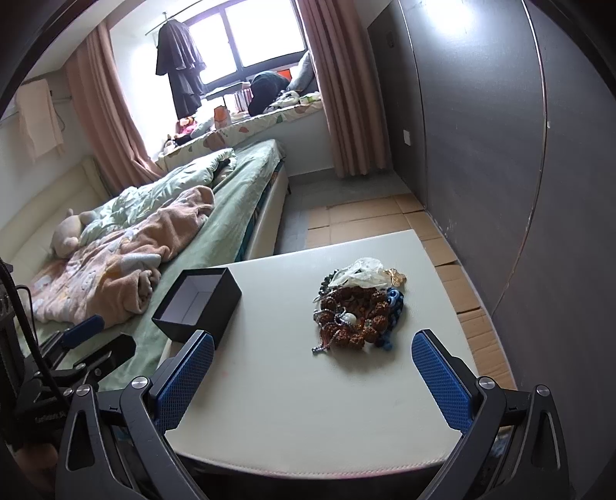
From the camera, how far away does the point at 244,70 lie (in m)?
1.870

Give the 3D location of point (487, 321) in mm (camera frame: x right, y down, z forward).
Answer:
(600, 193, 633)

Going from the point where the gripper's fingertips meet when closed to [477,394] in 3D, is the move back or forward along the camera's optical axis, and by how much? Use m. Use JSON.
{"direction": "back", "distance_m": 0.075}

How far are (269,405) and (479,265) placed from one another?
0.822 m

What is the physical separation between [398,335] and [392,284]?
7.9cm

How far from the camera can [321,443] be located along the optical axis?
0.188 metres

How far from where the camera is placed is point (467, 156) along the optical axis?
2.031ft

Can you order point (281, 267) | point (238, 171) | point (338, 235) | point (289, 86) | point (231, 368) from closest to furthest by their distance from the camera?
1. point (231, 368)
2. point (281, 267)
3. point (238, 171)
4. point (338, 235)
5. point (289, 86)

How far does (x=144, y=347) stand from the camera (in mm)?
332

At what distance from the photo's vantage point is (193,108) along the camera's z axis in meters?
1.717

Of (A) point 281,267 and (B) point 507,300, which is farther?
(B) point 507,300

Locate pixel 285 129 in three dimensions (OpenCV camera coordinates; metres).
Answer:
(-0.190, -1.002, 1.537)

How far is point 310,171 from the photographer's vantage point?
5.830 feet

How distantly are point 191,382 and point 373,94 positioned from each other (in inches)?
67.89

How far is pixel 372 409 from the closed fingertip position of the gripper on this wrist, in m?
0.147

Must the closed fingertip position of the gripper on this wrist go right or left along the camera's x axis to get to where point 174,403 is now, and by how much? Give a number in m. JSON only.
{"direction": "left", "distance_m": 0.050}

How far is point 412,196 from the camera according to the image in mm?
1333

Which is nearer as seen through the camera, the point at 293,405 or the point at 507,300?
the point at 293,405

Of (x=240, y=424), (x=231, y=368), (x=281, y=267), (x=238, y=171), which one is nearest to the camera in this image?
(x=240, y=424)

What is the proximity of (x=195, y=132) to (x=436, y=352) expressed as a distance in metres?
2.561

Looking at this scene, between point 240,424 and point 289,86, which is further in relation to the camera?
point 289,86

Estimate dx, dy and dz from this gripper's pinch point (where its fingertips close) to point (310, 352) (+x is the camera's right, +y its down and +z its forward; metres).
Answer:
(-0.003, 0.070, 0.147)

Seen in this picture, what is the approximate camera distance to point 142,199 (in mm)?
981

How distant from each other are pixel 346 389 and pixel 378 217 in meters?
1.148

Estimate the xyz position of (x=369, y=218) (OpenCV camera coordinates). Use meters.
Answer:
(0.315, -0.257, 1.264)

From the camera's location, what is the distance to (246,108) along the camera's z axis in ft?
6.449
